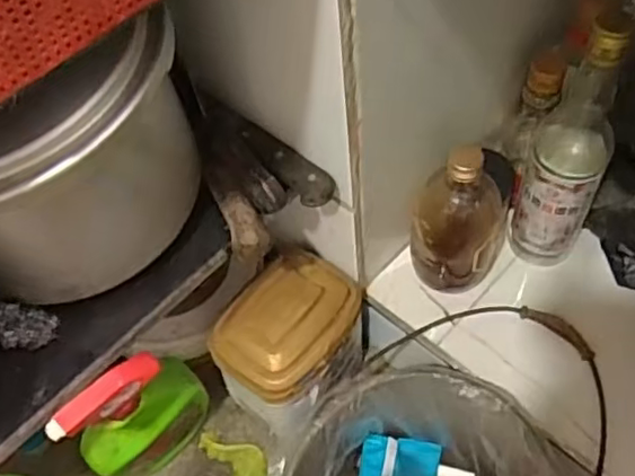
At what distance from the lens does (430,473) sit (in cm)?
66.9

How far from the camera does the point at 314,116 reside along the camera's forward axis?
517 mm

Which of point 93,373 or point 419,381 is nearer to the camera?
point 93,373

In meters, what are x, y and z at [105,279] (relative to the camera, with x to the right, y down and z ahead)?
(-0.163, 0.032, 0.528)

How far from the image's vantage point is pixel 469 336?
26.86 inches

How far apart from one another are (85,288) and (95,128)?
0.163m

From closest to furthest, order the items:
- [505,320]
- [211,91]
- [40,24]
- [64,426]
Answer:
[40,24]
[64,426]
[211,91]
[505,320]

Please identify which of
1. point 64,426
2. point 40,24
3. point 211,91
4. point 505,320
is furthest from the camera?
point 505,320

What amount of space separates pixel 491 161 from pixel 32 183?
1.629 ft

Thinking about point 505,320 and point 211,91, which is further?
point 505,320

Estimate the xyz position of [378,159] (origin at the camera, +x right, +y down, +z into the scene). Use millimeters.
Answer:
(68, -88, 755)

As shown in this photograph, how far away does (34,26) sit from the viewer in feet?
0.931

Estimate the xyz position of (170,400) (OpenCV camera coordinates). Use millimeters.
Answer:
(-139, 154, 647)

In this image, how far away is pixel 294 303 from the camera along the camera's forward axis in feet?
2.153

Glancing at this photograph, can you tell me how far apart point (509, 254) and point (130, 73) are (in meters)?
0.457

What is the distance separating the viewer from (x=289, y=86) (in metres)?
0.521

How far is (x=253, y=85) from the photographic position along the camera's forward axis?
1.885 ft

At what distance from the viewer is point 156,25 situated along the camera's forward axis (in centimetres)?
43.9

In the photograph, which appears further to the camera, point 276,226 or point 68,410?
point 276,226

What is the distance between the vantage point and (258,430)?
0.766 metres

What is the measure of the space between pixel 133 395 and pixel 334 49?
32.5 cm

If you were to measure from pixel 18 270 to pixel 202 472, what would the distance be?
1.194 feet

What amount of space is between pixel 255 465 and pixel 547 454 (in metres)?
0.323
